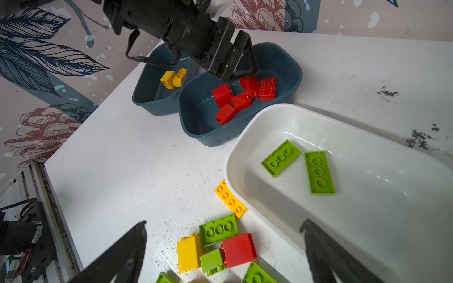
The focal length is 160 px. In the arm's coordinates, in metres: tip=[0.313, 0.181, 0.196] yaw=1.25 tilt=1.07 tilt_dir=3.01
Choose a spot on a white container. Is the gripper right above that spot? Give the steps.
White container: at (367, 220)
Spot straight below the gripper: (262, 240)
Error right in the image: about 0.143 m
Error up in the image: about 0.018 m
Image right, in the arm's axes = (cos(yaw), sin(yaw)) = (cos(1.25), sin(1.25)) = (0.315, 0.949)
Image up, in the arm's axes = (-sin(yaw), cos(yaw)) = (-0.949, 0.315)
Move = error right * image right + error up * image up = 0.143 * (0.315, 0.949) + 0.018 * (-0.949, 0.315) = (0.028, 0.141) m
Goal = tip + move = (0.313, 0.181) + (0.028, 0.141) = (0.341, 0.322) m
Length of the move = sqrt(0.028^2 + 0.141^2) = 0.144 m
Lined up (within 0.02 m)? 0.144 >= 0.02, so no
